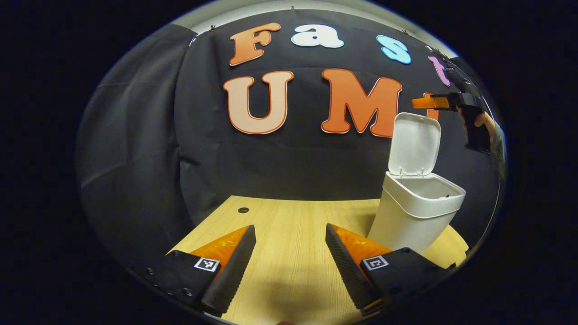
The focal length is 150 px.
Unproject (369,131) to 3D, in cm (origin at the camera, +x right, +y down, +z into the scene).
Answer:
(35.0, -16.0, 54.0)

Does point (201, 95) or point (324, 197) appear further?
point (324, 197)

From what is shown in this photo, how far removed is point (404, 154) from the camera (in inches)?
12.97

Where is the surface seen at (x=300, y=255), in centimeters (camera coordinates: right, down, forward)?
(3.9, 34.6, 38.6)

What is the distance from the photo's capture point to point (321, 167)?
634 mm

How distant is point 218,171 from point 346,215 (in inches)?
26.74

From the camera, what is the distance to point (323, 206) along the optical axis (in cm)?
68.4

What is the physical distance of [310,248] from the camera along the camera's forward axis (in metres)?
0.414

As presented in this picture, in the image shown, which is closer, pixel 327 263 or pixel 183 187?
pixel 327 263

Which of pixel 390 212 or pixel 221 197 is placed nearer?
pixel 390 212

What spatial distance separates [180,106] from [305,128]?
56.1cm

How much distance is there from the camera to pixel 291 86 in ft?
1.668

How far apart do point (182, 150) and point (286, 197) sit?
0.562 meters

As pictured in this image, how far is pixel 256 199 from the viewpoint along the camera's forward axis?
2.443 feet

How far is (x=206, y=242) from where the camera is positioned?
391 millimetres

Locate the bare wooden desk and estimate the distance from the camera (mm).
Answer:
(289,216), 608 mm

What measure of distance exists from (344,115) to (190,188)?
2.487 ft

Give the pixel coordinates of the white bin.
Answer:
(418, 212)

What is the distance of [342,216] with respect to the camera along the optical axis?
59.4 cm
